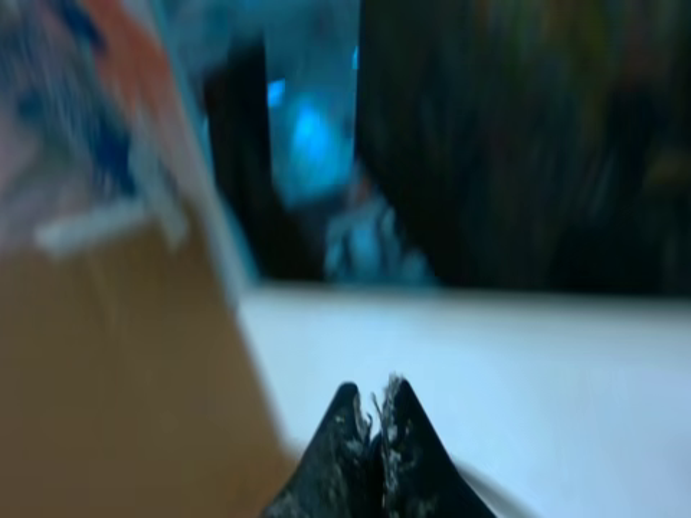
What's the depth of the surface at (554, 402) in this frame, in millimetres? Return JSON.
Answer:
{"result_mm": 527}
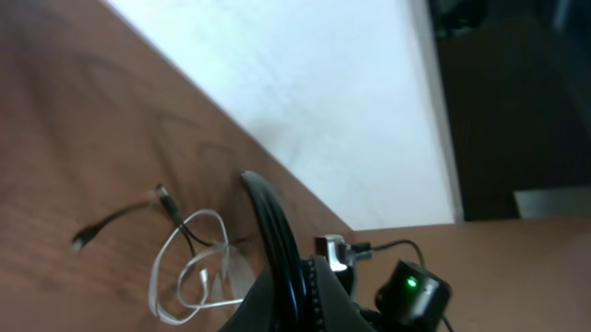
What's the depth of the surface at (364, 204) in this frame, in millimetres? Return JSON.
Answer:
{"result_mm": 927}
